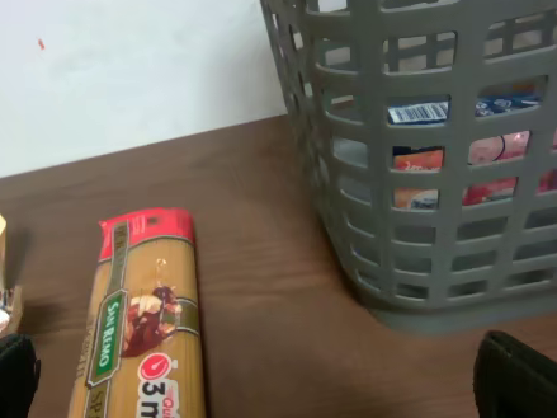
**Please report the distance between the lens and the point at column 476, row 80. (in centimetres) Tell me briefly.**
Roughly 15.9 cm.

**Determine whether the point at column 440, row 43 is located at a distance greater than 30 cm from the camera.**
yes

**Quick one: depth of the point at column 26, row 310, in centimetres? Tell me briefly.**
34.7 cm or so.

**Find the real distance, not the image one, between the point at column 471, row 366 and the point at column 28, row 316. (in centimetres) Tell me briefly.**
I'd say 37.1 cm.

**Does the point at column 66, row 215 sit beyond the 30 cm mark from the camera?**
yes

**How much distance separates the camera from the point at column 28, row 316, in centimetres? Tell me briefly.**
Looks like 34.1 cm.

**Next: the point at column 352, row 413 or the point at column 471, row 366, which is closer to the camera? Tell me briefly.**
It looks like the point at column 471, row 366 is nearer.

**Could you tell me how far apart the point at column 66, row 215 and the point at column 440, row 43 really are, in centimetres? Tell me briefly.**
approx 44.4 cm

